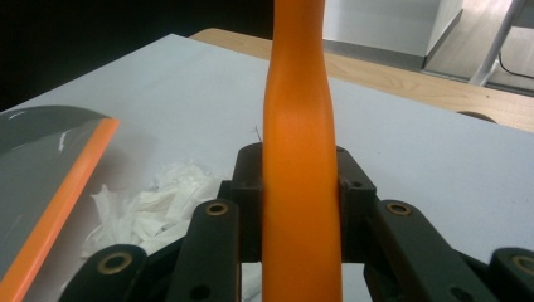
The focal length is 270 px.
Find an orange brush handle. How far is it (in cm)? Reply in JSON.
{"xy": [301, 252], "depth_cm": 7.2}
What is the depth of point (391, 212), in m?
0.070
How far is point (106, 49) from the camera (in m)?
0.687
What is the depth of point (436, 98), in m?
0.344
